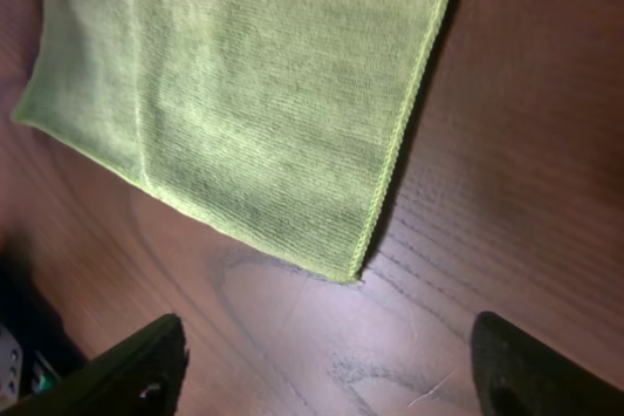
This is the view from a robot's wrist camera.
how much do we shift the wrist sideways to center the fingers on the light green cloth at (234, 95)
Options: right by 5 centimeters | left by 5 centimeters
left by 5 centimeters

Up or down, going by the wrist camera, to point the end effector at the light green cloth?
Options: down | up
up

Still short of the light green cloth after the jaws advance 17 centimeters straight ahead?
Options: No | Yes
No

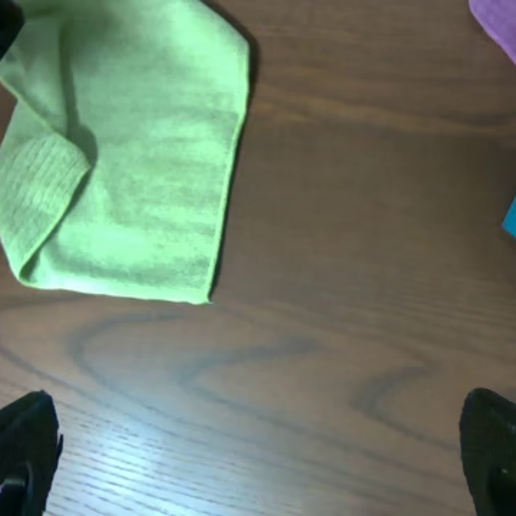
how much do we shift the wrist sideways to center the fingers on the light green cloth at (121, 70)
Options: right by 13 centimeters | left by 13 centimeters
left by 13 centimeters

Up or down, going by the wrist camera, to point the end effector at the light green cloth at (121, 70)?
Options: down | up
up

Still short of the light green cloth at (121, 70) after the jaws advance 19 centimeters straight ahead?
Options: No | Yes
Yes

